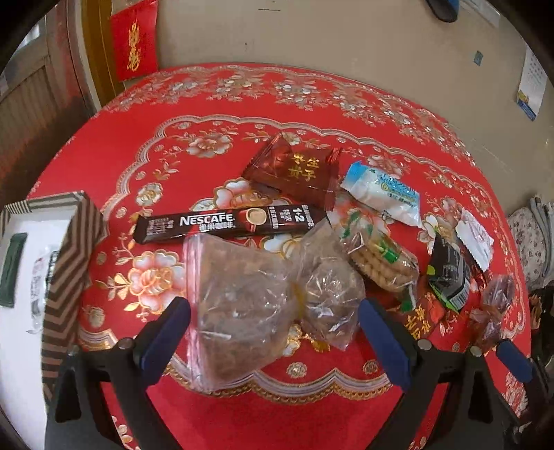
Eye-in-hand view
**How far off is the spot at (297,78) from whoever took this picture?
a. 192 millimetres b. 337 millimetres**
b.

**How much depth separates the spot at (139,310) from the spot at (441,130)?
a. 139 millimetres b. 354 millimetres c. 222 millimetres**
c.

**In this image, is the spot at (302,183) over 300 millimetres away from the camera?
a. Yes b. No**
b.

**Would you say the spot at (208,407) or the spot at (280,66) is farther from the camera?
a. the spot at (208,407) b. the spot at (280,66)**
b.

**I'd like the distance from the camera to the spot at (271,391).
a. 187 millimetres b. 342 millimetres c. 102 millimetres d. 627 millimetres**
c.

